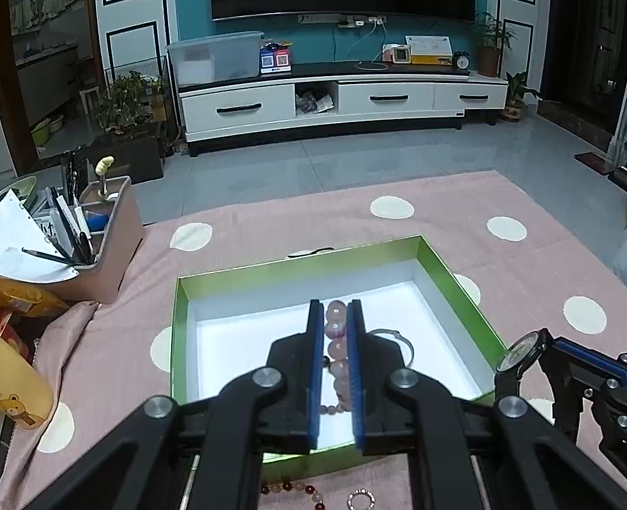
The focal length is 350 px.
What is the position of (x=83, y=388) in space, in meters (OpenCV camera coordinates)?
(-0.258, 0.156, 0.312)

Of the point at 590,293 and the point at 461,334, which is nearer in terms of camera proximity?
the point at 461,334

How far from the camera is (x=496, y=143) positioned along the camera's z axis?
186.7 centimetres

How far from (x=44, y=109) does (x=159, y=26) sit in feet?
5.750

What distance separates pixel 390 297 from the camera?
1.352ft

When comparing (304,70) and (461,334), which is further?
(304,70)

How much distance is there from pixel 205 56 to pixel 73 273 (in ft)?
5.034

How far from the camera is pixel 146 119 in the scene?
5.551ft

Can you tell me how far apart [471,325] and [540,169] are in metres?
1.788

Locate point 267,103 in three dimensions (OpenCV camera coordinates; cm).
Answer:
(-24.7, -78.0, 169.4)

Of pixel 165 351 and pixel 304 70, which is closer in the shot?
pixel 165 351

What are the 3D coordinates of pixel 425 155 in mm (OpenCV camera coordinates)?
(588, -516, 1734)

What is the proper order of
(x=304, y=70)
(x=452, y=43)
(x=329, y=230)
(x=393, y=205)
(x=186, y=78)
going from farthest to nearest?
(x=452, y=43), (x=304, y=70), (x=186, y=78), (x=393, y=205), (x=329, y=230)

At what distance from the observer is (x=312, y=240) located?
1.669 ft

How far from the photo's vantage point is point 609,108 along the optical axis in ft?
5.968

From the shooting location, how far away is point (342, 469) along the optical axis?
257 mm

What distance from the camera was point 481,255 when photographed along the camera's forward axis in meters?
0.463

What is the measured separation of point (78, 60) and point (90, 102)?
530mm

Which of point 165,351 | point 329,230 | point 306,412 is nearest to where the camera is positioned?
point 306,412

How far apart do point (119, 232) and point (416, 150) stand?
1.658 metres

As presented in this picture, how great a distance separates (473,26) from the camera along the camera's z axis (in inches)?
72.78

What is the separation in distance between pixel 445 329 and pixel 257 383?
33.4 cm

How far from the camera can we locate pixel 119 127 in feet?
5.353
